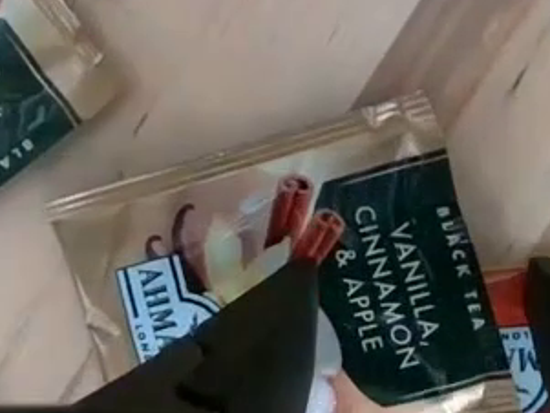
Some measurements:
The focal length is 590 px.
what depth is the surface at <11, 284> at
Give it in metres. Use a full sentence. The surface at <11, 284> is at a depth of 0.127 m.
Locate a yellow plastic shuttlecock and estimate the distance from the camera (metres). I can't spot any yellow plastic shuttlecock.
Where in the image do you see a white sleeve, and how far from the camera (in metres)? This photo doesn't show any white sleeve.
